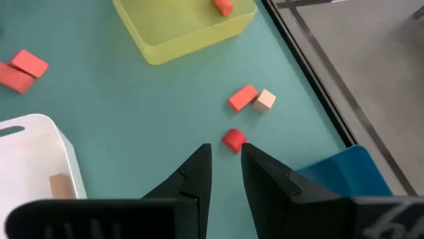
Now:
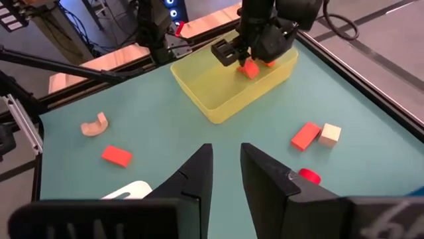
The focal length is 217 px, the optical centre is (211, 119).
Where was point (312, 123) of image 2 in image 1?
[251, 86]
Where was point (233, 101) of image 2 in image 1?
[177, 43]
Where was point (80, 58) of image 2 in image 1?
out of view
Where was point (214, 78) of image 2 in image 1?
[159, 9]
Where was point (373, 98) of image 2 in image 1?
[308, 75]
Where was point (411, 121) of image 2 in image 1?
[330, 102]
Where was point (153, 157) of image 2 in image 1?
[65, 88]
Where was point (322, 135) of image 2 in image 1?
[259, 100]
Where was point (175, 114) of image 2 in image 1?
[103, 42]
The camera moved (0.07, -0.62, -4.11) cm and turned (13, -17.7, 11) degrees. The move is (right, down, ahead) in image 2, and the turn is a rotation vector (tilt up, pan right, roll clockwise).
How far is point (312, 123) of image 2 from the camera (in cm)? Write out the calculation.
Match in image 1: (251, 86)
Lens distortion: small
Corrected for the turn = (251, 86) rotated by (-13, 17.7, -11) degrees = (323, 120)
Shift in x = 323 - 312 = 11 px
Pixels from centre = 323 - 211 = 112 px
Depth = (focal length · move right - pixels from centre · move ahead) / shift = (217 · 0.07 - 112 · (-4.11)) / 11 = (15.19 - (-460.32)) / 11 = 475.51 / 11 = 43.2 cm
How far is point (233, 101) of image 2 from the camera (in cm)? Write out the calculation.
Match in image 1: (177, 43)
Lens distortion: small
Corrected for the turn = (177, 43) rotated by (-13, 17.7, -11) degrees = (236, 97)
Shift in y = 97 - 101 = -4 px, too small to triangulate
Estimated depth ≈ 45.3 cm
